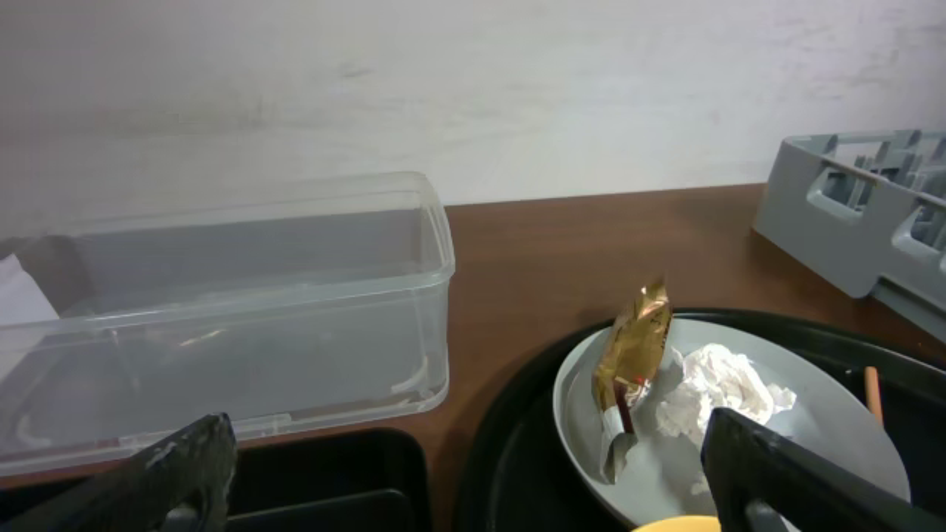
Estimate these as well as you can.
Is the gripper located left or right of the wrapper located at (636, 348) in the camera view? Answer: left
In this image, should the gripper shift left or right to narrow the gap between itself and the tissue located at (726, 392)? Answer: right
